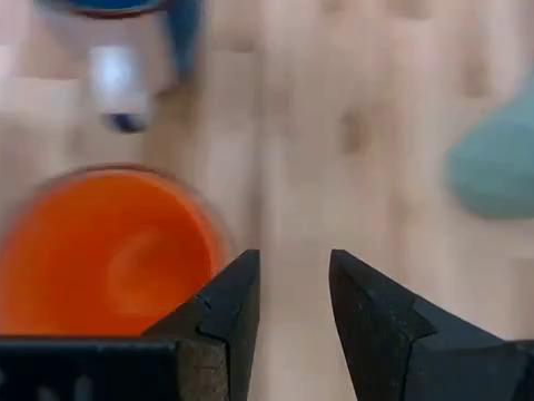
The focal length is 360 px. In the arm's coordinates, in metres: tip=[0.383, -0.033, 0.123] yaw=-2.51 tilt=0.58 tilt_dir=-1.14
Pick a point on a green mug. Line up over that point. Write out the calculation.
Green mug: pixel (533, 166)
Where the gripper would land: (256, 276)
Error right in the image ≈ 0.140 m
Error up in the image ≈ 0.055 m
Image right, in the arm's axes = (cos(yaw), sin(yaw)) = (cos(-2.51), sin(-2.51)) = (-0.807, -0.590)
Image up, in the arm's axes = (-sin(yaw), cos(yaw)) = (0.590, -0.807)
Move = error right × image right + error up × image up = 0.140 × (-0.807, -0.590) + 0.055 × (0.590, -0.807) = (-0.081, -0.127) m
Target = tip + move = (0.383, -0.033) + (-0.081, -0.127) = (0.302, -0.160) m
Length of the move = √((-0.081)² + (-0.127)²) = 0.151 m
Lined up before moving (within 0.02 m)? 0.151 ≥ 0.02, so no
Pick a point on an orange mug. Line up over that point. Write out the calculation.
Orange mug: pixel (112, 248)
Where the gripper would land: (256, 276)
Error right in the image ≈ -0.083 m
Error up in the image ≈ 0.014 m
Image right, in the arm's axes = (cos(yaw), sin(yaw)) = (cos(-2.51), sin(-2.51)) = (-0.807, -0.590)
Image up, in the arm's axes = (-sin(yaw), cos(yaw)) = (0.590, -0.807)
Move = error right × image right + error up × image up = -0.083 × (-0.807, -0.590) + 0.014 × (0.590, -0.807) = (0.075, 0.038) m
Target = tip + move = (0.383, -0.033) + (0.075, 0.038) = (0.458, 0.005) m
Length of the move = √(0.075² + 0.038²) = 0.084 m
Lined up before moving (within 0.02 m)? 0.084 ≥ 0.02, so no
